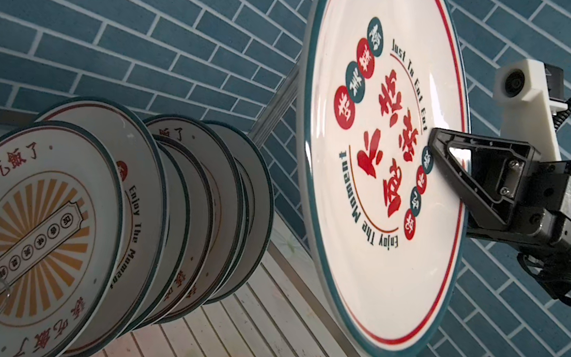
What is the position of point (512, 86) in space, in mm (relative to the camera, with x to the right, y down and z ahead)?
(182, -68, 259)

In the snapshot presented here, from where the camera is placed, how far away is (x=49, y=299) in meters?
0.281

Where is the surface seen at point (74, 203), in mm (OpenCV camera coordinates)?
(-166, 18, 296)

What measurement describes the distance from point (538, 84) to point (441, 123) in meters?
0.094

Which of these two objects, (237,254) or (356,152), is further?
(237,254)

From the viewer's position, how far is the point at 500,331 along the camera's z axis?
0.601 m

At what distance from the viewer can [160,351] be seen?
0.394 meters

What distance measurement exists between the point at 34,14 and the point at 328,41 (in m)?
0.480

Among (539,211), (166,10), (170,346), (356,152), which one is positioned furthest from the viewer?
(166,10)

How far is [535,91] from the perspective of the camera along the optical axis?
0.246 m

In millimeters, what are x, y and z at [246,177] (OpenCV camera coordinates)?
(-39, 0, 378)

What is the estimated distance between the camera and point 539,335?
567 mm

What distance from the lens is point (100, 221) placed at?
0.927 ft

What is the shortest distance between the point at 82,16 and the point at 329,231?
19.86 inches

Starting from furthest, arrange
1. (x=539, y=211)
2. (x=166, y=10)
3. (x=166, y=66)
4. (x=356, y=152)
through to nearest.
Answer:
(x=166, y=66) → (x=166, y=10) → (x=539, y=211) → (x=356, y=152)

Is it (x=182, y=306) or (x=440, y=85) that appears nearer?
(x=440, y=85)

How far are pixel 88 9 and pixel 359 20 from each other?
0.468 meters

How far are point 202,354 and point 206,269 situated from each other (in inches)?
5.13

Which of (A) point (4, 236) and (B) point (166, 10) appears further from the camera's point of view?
(B) point (166, 10)

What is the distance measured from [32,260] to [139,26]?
1.189 ft

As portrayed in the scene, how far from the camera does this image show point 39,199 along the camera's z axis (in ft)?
1.010

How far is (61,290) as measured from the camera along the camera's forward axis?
0.280 metres

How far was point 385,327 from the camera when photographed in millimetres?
156
